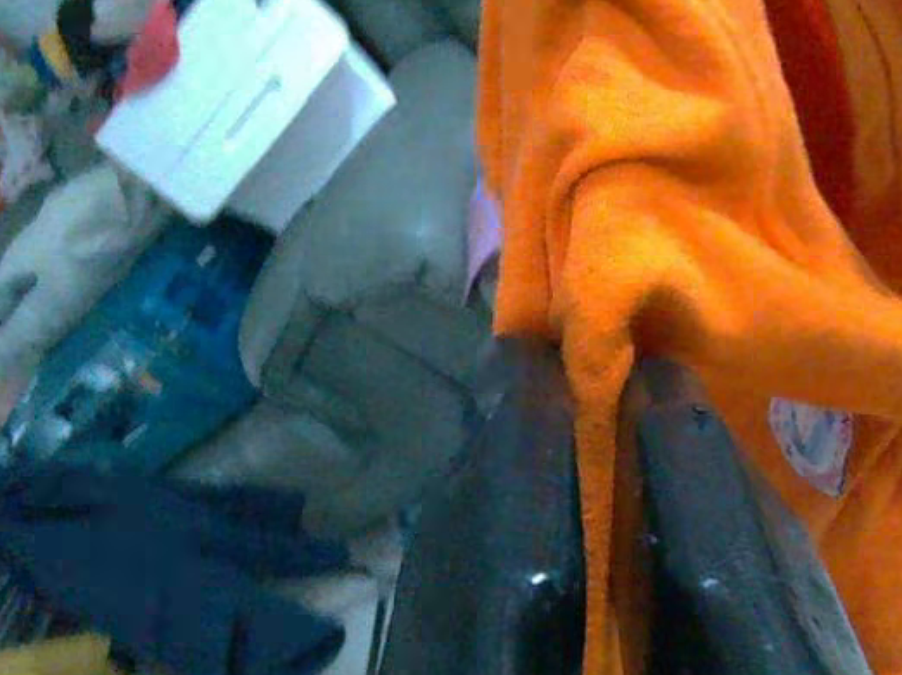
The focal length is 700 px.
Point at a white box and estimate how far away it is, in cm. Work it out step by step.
Position in the image: (268, 97)
Edges: (172, 202), (329, 6)
Apparent span = √((329 - 172)² + (202 - 6)²) = 251 px
True span ≈ 34.4 cm
Depth = focal length × true span / apparent span = 700 × 34.4 / 251 = 95.9 cm
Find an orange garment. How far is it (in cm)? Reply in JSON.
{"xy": [673, 230], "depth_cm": 8.8}
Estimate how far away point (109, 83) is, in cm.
111.4
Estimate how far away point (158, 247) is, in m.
1.00
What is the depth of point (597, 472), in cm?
7.9
